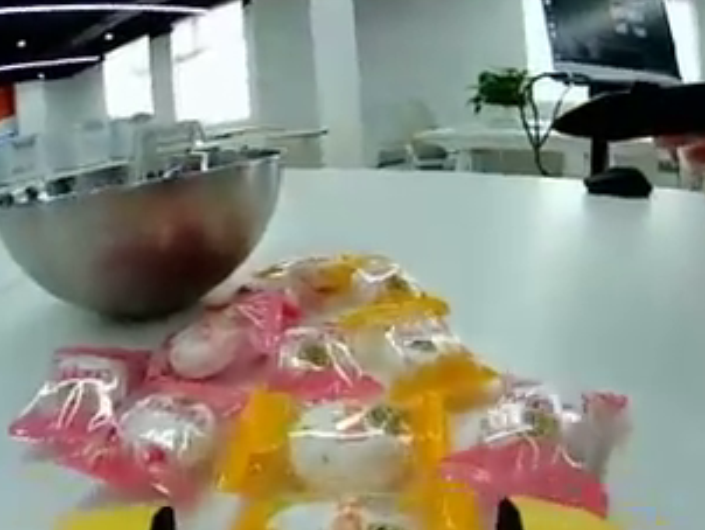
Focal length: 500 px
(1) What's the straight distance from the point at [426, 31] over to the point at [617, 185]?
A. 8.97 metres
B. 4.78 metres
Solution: B
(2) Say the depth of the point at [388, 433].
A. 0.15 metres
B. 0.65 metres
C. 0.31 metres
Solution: A
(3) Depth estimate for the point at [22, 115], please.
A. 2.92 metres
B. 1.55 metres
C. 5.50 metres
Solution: C
